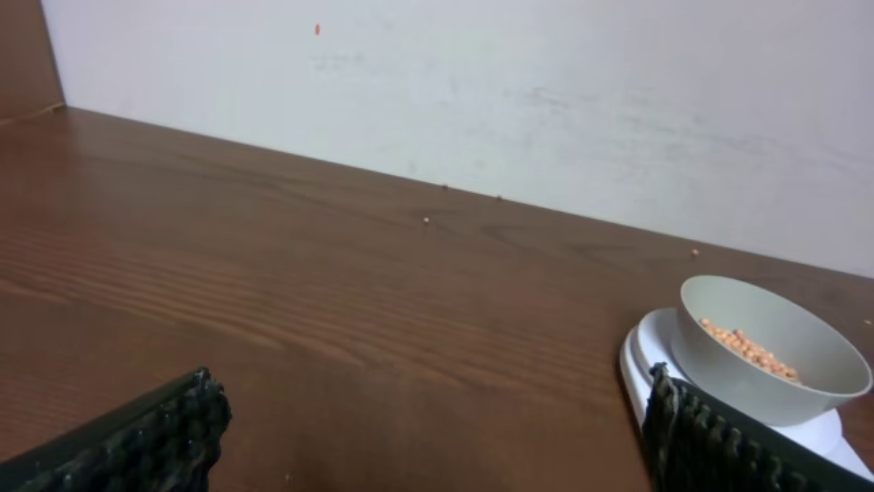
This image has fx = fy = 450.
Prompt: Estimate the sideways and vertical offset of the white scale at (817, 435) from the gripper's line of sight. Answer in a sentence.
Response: You point straight at the white scale at (817, 435) after moving 9.9 in to the right and 6.7 in down.

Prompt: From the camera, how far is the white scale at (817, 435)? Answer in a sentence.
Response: The camera is separated from the white scale at (817, 435) by 11.5 in.

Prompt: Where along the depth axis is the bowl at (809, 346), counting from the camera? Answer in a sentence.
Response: The camera is separated from the bowl at (809, 346) by 12.8 in.

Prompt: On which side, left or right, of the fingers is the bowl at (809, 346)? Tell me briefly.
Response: Measured against the claw, the bowl at (809, 346) lies right.

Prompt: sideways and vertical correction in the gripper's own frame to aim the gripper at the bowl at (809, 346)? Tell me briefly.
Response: It's 10.8 in to the right and 5.4 in down.

